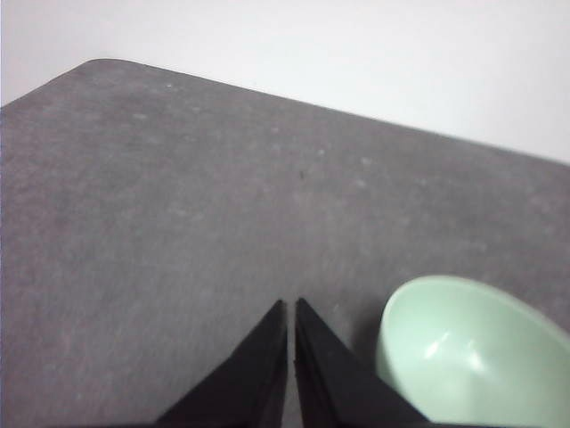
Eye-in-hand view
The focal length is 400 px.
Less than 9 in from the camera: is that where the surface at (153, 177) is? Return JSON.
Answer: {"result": false}
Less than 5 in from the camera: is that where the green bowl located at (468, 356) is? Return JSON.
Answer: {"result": false}
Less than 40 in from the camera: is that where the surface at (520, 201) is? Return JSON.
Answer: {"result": true}
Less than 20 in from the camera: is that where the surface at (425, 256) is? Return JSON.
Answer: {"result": true}
